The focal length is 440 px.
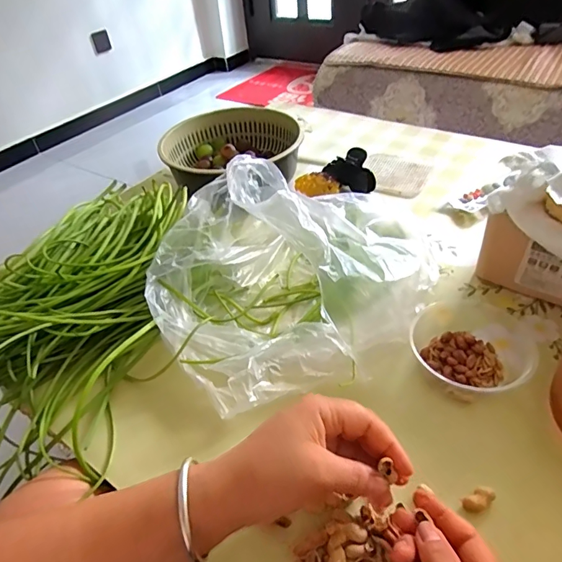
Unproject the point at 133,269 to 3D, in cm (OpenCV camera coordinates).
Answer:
(-16.4, -1.3, 49.2)

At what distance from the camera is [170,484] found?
0.298 metres

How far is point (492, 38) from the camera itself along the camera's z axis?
1.341 m

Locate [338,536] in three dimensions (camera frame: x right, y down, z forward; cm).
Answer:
(4.2, 18.6, 32.2)

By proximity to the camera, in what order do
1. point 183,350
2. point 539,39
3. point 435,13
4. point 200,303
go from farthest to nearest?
point 435,13 → point 539,39 → point 200,303 → point 183,350

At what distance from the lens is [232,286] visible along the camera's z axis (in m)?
0.509

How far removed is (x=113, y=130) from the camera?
2358 mm

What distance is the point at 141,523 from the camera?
0.930 feet

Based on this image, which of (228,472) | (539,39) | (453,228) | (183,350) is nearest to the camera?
(228,472)

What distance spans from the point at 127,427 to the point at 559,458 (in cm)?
38.3

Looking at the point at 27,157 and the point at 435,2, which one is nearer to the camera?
the point at 435,2

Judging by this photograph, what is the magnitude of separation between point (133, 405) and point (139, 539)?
0.542 ft

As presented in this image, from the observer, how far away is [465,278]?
52.9 centimetres

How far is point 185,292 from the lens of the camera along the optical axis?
1.598 ft

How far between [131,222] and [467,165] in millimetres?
549

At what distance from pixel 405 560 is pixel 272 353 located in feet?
0.684

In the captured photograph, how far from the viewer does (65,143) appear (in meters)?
2.163

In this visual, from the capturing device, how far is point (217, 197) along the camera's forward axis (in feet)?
1.834

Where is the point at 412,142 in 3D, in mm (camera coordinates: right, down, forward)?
(238, -252, 804)

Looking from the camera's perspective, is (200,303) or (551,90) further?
(551,90)

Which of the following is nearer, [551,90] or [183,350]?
[183,350]

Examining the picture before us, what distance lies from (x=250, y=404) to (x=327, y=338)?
0.103 meters

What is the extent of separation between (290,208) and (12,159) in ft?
6.560
